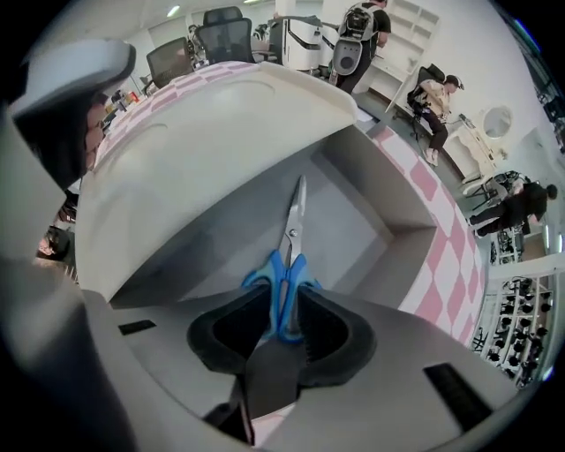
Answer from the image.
The white box seen at column 388, row 208 and the point at column 312, row 153: which one is nearer to the camera?
the white box seen at column 388, row 208
The scissors seen at column 295, row 208 and the point at column 324, row 159: which one is nearer to the camera?
the scissors seen at column 295, row 208
Camera-to-point at column 297, row 202 range?
5.0 in
Camera-to-point at column 312, row 211 range?
5.2 in
If I'm looking through this camera, how far away is the point at column 229, row 263?
4.3 in
How far does the point at column 251, row 222 lie from the point of view of this shot?
4.8 in
how far between the white box seen at column 388, row 208 and the scissors seen at column 295, row 208
3.9 in
does the point at column 374, row 295 sit further than 2 in away from the lens
yes
